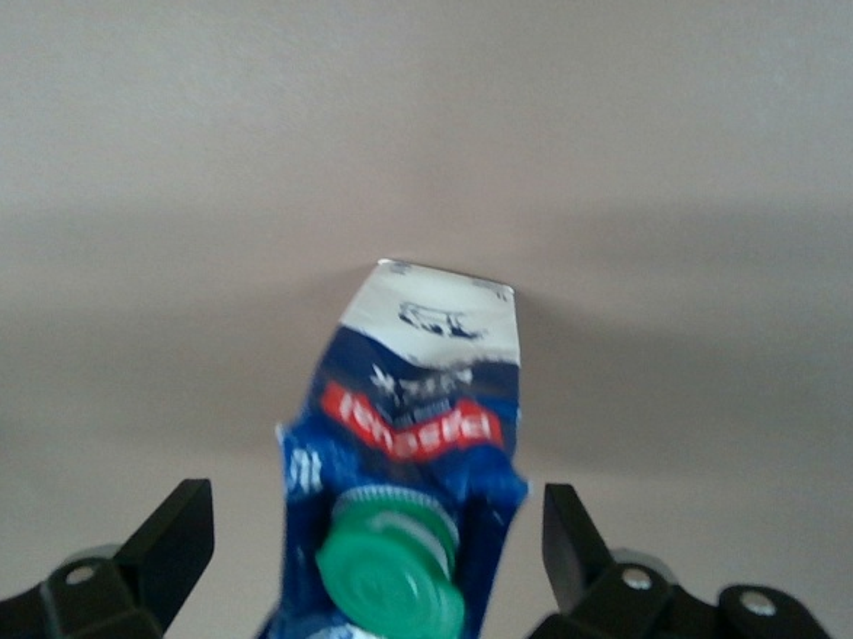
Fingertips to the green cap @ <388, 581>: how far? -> The gap is 4.8 cm.
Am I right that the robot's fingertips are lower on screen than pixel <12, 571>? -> No.
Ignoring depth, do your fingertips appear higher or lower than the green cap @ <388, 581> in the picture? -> The fingertips are higher in the picture.
